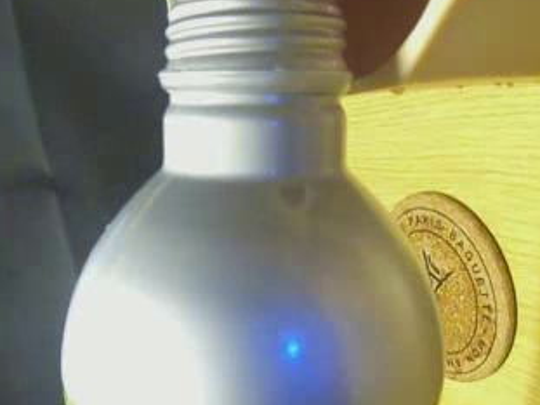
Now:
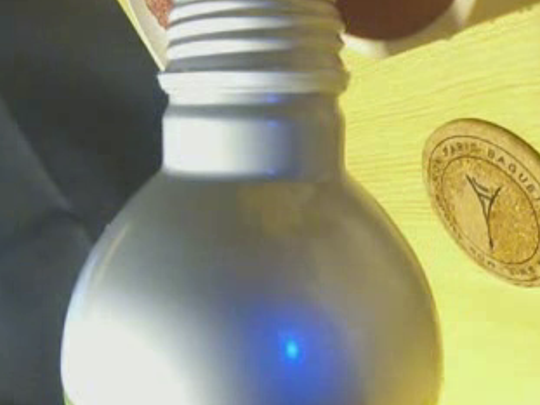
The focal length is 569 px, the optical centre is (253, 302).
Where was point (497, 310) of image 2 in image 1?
hidden
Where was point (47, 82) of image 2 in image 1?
[73, 45]
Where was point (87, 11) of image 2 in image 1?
out of view
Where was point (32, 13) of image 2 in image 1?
out of view
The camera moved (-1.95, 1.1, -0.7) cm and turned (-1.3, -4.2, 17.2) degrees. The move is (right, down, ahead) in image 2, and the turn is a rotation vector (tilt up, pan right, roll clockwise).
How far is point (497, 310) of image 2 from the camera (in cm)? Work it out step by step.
Match in image 1: hidden, so can't triangulate
Depth ≈ 30.9 cm
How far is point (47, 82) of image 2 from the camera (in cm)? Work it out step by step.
Match in image 1: (73, 45)
Lens distortion: too large to triangulate
Depth ≈ 61.6 cm
